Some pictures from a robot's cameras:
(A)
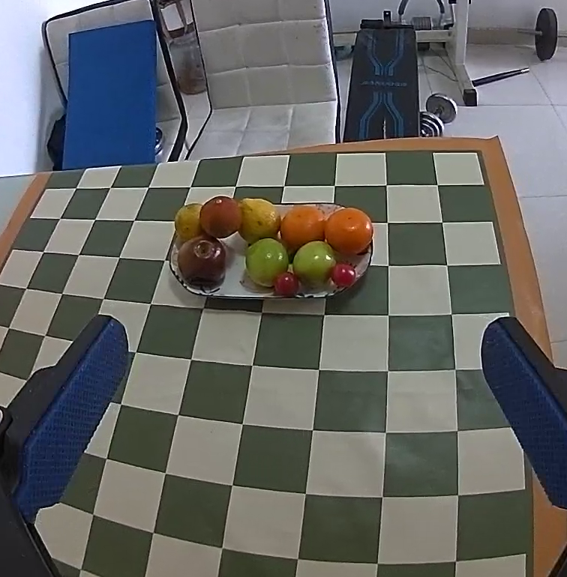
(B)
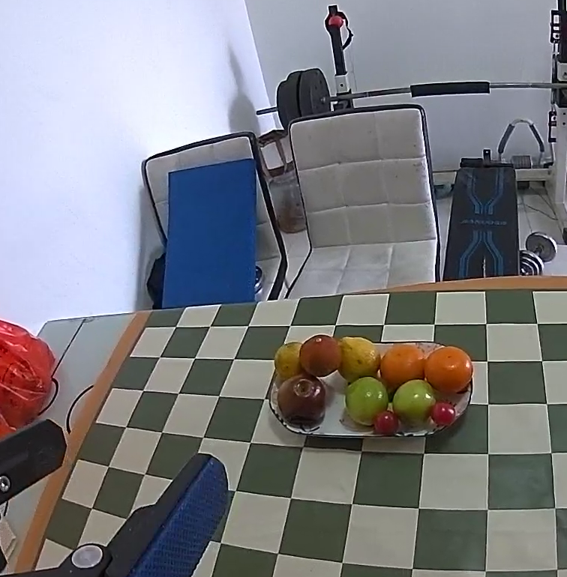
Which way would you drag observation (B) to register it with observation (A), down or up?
up
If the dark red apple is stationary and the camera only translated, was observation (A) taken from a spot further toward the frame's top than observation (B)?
no
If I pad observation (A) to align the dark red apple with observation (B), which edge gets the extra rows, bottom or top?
top
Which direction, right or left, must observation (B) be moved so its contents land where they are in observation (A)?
left
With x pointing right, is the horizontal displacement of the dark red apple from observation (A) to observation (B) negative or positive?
positive
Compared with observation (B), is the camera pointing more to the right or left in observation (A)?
right
